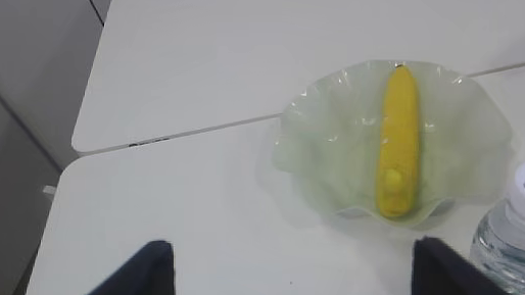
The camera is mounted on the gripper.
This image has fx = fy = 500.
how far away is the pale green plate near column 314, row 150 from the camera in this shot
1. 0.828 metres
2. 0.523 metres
2

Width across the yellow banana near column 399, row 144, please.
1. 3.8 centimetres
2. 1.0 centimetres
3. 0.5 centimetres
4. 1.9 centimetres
1

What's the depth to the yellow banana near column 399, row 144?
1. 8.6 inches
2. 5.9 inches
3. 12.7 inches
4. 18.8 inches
4

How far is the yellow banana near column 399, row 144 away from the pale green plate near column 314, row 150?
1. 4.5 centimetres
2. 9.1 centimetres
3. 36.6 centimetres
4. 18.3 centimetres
2

